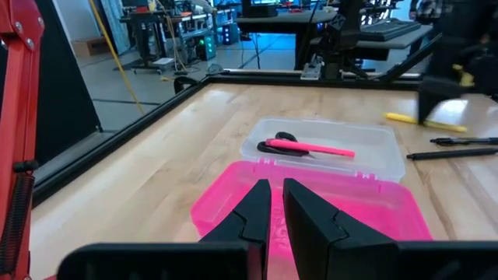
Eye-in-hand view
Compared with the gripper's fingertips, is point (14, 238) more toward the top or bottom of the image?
bottom
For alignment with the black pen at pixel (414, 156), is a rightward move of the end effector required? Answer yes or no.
yes
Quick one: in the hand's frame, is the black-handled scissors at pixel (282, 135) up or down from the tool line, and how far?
down by 79 mm
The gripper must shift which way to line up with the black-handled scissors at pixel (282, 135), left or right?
right
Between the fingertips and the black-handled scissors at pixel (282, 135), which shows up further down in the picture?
the fingertips
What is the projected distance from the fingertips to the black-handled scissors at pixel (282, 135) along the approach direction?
307 mm
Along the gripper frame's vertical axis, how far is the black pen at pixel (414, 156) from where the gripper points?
down by 94 mm
